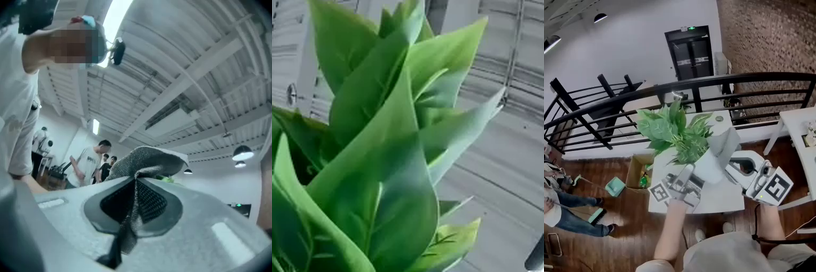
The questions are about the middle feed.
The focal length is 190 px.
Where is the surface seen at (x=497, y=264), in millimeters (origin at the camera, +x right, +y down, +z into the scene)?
(888, 1079, 1551)

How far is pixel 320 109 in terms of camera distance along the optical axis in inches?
102.46

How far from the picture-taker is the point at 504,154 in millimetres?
1625

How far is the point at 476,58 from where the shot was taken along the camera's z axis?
5.727 ft

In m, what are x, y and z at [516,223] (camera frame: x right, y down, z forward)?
(0.941, 0.663, 1.537)

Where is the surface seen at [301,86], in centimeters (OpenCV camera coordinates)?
(-141.1, -75.8, 246.5)

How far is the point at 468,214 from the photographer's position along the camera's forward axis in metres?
1.718

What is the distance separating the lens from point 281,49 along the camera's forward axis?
3123mm

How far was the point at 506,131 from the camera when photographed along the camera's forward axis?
1.626 metres

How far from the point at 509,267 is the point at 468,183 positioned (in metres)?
0.848

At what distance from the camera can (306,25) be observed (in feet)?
7.597

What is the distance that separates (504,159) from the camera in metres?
1.623

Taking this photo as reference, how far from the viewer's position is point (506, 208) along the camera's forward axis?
158.3cm
